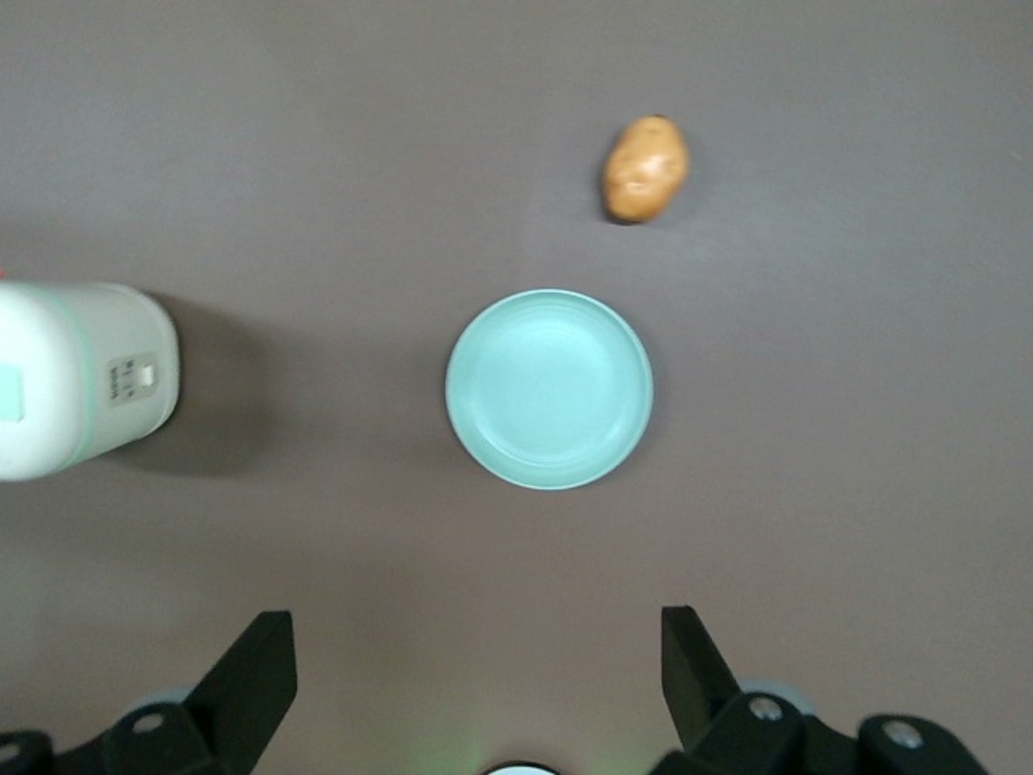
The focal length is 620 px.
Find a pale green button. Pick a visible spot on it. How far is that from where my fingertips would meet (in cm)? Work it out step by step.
Where the fingertips would meet: at (484, 602), depth ≈ 15.5 cm
Pale green button: at (12, 410), depth ≈ 47.5 cm
Ahead = object depth - fingertip depth = 47.5 - 15.5 = 32.0 cm
Right of the fingertips ≈ -38.5 cm
Down from the fingertips ≈ -3.6 cm
Distance = √(ahead² + right² + down²) = √(32.0² + (-38.5)² + (-3.6)²) = 50.2 cm
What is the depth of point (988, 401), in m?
0.594
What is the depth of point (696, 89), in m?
0.567
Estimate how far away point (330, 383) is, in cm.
64.0
